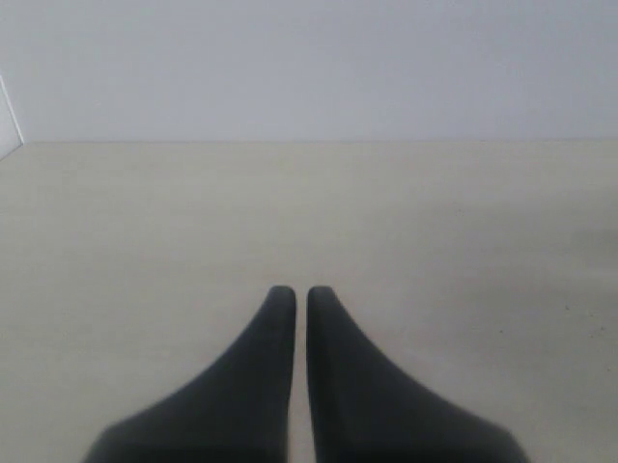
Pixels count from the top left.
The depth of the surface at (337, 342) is 8.7 centimeters.
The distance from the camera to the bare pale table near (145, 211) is 52.7 centimeters.
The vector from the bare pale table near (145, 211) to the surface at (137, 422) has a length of 49.6 centimeters.
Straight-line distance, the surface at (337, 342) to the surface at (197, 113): 62.1 centimeters.
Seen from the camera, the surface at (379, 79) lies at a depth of 62.9 centimeters.
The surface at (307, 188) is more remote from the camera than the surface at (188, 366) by 21.9 centimeters.
